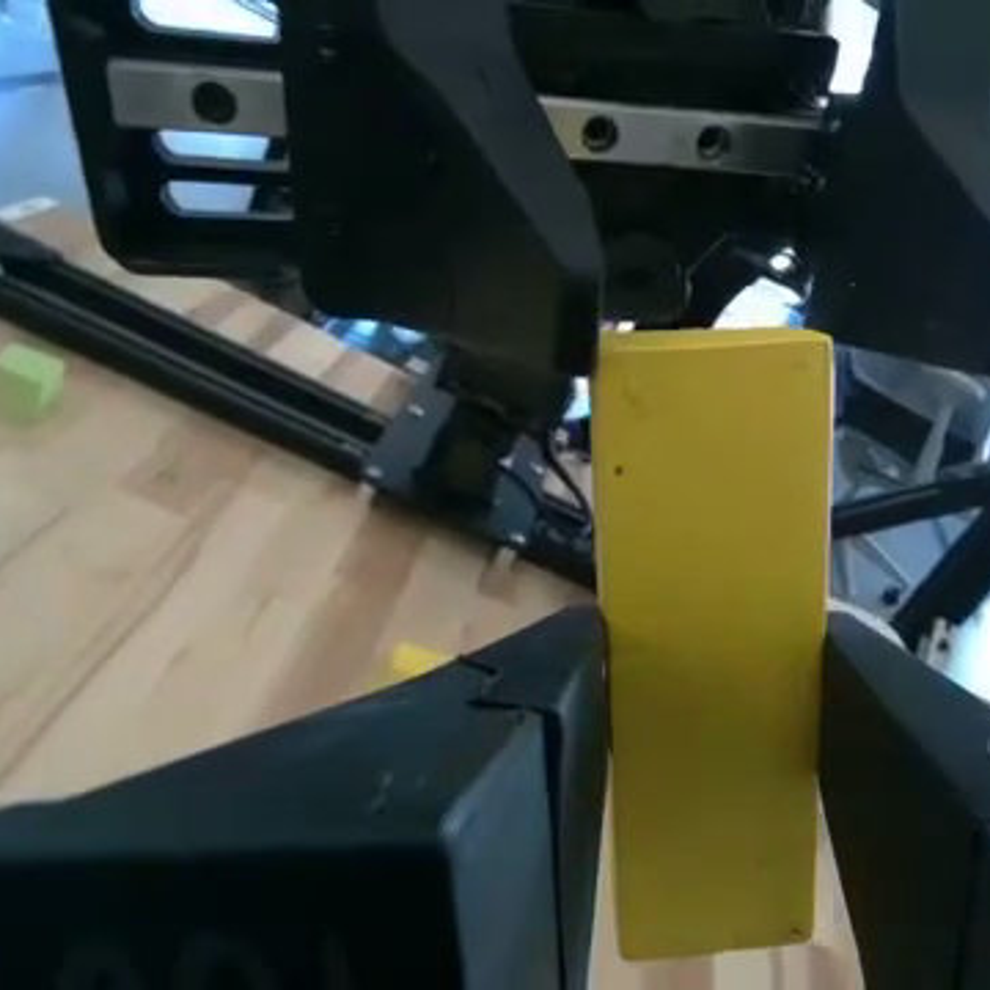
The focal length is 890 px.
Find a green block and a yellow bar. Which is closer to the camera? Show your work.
Green block: pixel (23, 369), depth ≈ 51.0 cm
Yellow bar: pixel (713, 400), depth ≈ 9.5 cm
Depths: 9.5 < 51.0
Answer: yellow bar
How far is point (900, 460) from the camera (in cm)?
250.1
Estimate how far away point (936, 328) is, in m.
0.13
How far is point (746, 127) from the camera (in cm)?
15.2
